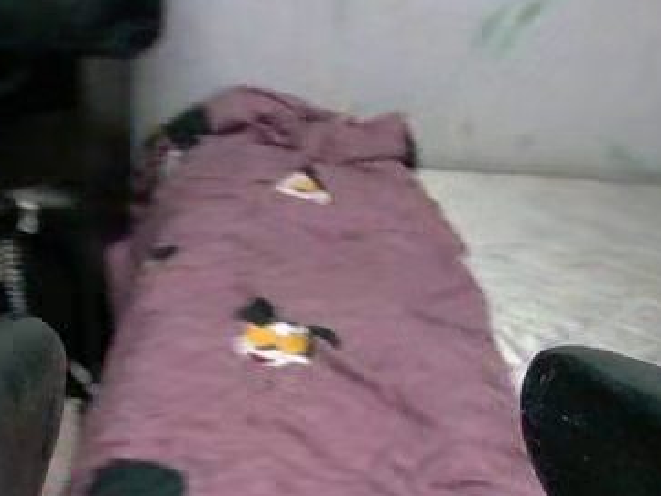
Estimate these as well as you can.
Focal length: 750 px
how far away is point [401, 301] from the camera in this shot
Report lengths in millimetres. 940 millimetres
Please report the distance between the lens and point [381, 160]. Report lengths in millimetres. 1384 millimetres
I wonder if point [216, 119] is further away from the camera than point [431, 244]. yes
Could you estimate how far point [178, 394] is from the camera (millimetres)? 721 millimetres
